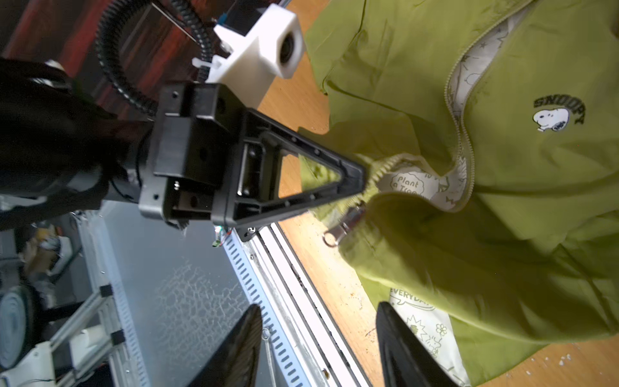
Of the point at (x=530, y=120) and the point at (x=295, y=231), the one in front from the camera's view is the point at (x=530, y=120).
The depth of the point at (x=221, y=356) is 6.8 cm.
The camera is separated from the point at (x=93, y=307) by 57.7 cm.
The point at (x=143, y=126) sits 13.5 cm from the camera.
Along the camera's viewing axis, the point at (x=305, y=371) is 36.3 cm out.
Between the point at (x=93, y=307) and the point at (x=305, y=371), the distance is 61.9 cm.
